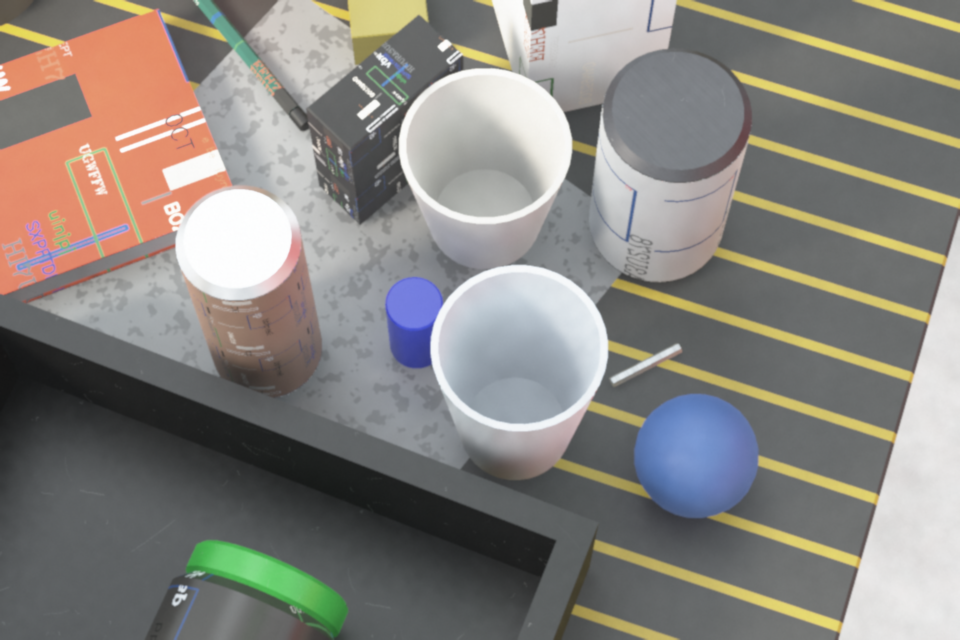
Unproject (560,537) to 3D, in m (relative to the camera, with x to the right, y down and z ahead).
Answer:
(0.034, 0.093, 0.871)

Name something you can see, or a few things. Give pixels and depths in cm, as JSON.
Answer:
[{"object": "cup", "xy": [518, 366], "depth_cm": 96.2}, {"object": "can", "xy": [251, 288], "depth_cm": 85.0}]

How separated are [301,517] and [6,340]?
15.7 centimetres

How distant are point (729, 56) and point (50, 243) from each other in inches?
13.92

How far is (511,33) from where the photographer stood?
1.009 meters

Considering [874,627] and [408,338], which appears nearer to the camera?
[408,338]

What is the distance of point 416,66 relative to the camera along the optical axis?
0.943 metres

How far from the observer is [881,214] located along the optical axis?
1.009 m

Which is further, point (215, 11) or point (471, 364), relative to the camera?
point (215, 11)

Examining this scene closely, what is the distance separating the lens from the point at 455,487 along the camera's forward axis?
0.880 meters

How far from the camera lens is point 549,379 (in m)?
0.961

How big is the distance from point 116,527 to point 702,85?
33.7cm

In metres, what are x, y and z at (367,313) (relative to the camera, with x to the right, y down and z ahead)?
(-0.055, -0.003, 0.990)

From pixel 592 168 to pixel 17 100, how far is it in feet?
0.943

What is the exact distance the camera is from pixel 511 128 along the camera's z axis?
979 millimetres

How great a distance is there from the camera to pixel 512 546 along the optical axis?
0.908 metres

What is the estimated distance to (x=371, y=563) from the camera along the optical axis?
37.05 inches

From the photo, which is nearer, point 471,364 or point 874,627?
point 471,364
